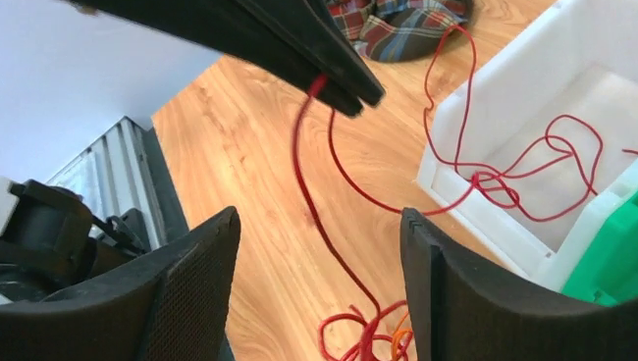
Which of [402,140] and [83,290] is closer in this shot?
[83,290]

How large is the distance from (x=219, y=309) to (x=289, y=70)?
70 millimetres

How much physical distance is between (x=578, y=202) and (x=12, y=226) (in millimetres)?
410

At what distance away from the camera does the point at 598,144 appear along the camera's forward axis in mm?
285

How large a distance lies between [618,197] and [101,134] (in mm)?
670

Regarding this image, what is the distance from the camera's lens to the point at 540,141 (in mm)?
306

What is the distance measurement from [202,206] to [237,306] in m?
0.133

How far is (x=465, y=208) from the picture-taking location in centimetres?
27.2

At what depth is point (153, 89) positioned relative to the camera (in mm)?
636

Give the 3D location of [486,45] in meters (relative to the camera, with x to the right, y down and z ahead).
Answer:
(0.157, -0.126, 0.381)

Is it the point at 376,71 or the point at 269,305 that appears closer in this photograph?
the point at 269,305

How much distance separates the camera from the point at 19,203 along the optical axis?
337mm

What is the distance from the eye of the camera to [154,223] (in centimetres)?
49.3

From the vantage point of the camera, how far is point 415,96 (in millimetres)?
392

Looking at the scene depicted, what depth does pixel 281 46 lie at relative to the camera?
10.6 centimetres

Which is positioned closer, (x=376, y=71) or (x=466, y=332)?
(x=466, y=332)

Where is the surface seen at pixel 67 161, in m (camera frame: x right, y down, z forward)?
(-0.386, -0.030, 0.662)

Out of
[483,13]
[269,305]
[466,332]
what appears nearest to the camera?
[466,332]

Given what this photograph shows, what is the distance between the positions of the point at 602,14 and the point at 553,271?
0.597 feet

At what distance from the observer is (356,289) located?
1.060ft

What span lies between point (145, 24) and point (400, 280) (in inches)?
10.30

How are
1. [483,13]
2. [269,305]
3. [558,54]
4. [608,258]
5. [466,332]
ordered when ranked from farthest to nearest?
[483,13] > [269,305] > [558,54] > [608,258] > [466,332]

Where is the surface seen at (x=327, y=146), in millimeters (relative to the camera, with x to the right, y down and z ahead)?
(9, -34, 415)
